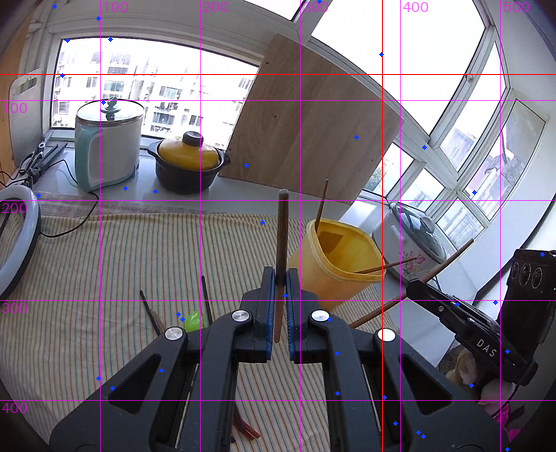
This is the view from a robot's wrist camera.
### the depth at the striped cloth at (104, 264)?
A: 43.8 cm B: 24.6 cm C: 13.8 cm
B: 24.6 cm

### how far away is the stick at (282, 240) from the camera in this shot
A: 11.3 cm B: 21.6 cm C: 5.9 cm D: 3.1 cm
A: 11.3 cm

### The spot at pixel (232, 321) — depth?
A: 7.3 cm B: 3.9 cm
A: 7.3 cm

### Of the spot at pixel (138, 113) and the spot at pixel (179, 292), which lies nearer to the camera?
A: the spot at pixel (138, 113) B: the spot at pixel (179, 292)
B: the spot at pixel (179, 292)

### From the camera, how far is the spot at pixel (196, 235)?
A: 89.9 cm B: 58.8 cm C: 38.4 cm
C: 38.4 cm

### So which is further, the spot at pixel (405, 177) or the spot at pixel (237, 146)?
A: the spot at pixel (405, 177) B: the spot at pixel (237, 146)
A: the spot at pixel (405, 177)

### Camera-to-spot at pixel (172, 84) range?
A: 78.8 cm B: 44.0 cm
B: 44.0 cm

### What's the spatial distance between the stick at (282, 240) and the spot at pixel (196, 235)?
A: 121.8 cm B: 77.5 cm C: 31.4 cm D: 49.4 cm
C: 31.4 cm

